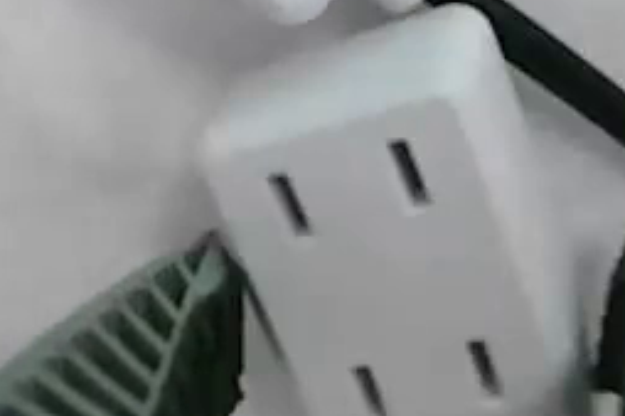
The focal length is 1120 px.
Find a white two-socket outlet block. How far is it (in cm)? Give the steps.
Position in the image: (370, 176)
Endpoints: (277, 339), (548, 243)
Size in the image = √((548 − 277)² + (339 − 243)²) = 288 px
Real size ≈ 2.7 cm
Depth = focal length × real size / size in the image = 1120 × 2.7 / 288 = 10.5 cm
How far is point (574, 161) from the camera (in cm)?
11.4
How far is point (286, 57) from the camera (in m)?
0.112
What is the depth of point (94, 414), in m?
0.096
